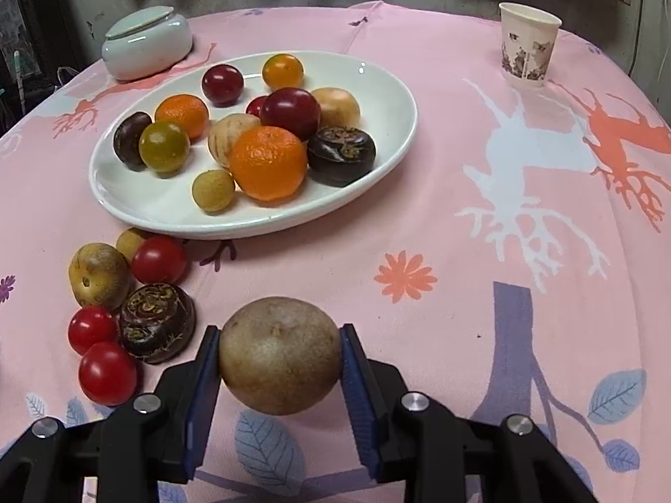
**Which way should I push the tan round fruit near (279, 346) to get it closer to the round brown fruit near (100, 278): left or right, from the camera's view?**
Left.

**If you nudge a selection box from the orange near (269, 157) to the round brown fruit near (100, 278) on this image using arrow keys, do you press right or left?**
Left.

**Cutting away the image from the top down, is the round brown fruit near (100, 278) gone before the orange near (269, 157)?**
No.

